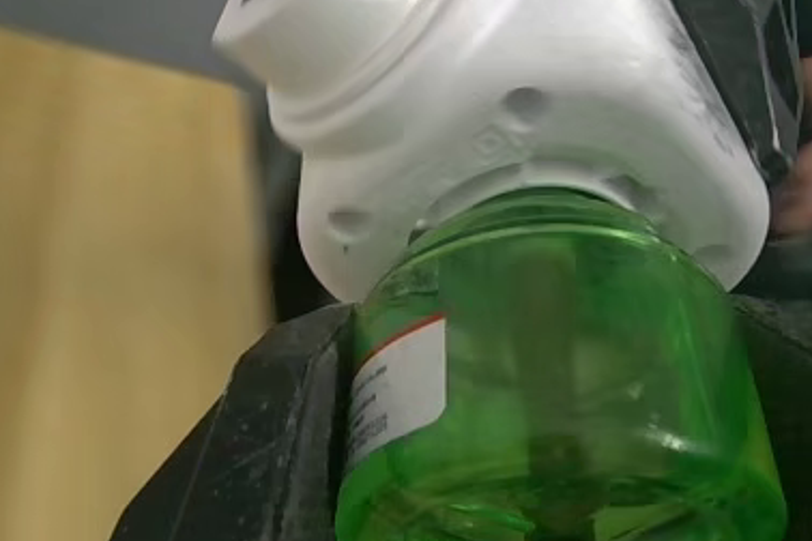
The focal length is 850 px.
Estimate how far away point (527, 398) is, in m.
0.068
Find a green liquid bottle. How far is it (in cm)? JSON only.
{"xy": [561, 415], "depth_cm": 6.7}
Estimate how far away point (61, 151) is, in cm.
46.5
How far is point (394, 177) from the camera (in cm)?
9.9
